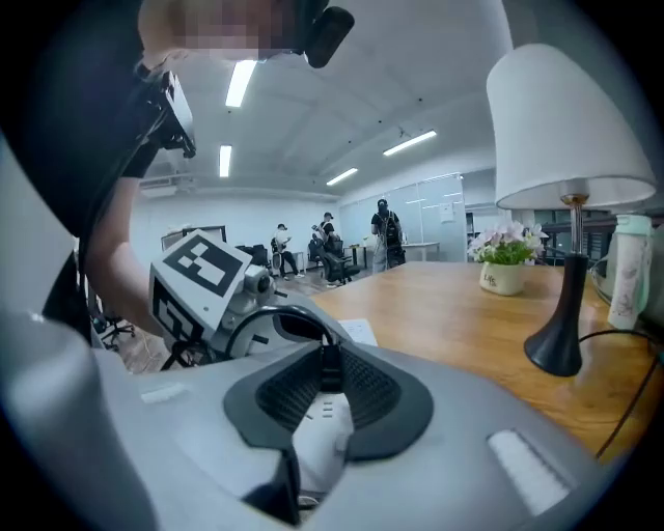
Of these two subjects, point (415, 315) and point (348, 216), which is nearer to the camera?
point (415, 315)

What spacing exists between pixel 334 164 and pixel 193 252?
17.906ft

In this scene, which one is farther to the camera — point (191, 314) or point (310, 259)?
point (310, 259)

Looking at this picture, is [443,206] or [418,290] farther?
[443,206]

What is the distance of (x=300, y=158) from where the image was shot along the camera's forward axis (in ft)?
13.386

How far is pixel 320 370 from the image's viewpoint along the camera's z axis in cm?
9.9

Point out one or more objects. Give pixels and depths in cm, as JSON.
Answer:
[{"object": "black plug", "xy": [330, 368], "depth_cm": 10.0}]

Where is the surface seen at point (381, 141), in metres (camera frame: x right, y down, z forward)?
(1.292, -3.296, 3.434)

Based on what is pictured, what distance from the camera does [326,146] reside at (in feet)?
12.131

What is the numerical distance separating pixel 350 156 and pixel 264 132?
2.479 m

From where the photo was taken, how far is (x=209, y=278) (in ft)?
0.351

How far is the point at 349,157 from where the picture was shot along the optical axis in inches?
163.40

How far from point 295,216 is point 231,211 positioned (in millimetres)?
2078

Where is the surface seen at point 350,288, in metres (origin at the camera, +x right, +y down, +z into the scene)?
(0.062, 0.082, 0.549)

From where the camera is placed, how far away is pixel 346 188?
18.517 feet

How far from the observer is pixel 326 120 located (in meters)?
2.749

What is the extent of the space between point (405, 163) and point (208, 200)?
5849 mm

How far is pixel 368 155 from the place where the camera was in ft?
13.224
